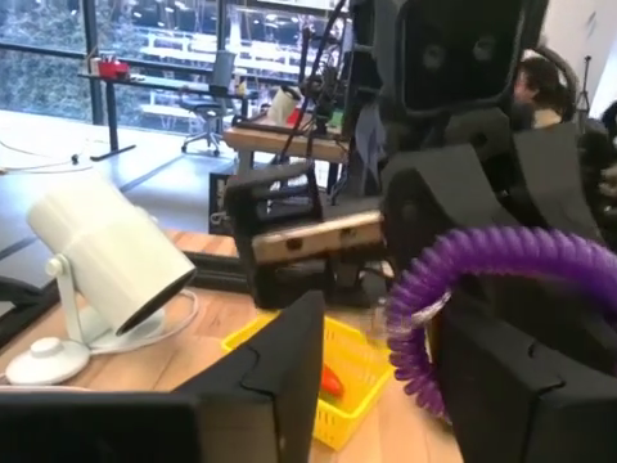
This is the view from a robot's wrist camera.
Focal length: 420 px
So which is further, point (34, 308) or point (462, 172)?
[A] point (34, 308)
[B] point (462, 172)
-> A
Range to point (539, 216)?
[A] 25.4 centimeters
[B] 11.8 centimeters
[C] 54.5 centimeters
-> B
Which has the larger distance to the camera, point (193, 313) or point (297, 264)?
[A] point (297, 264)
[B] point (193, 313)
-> B
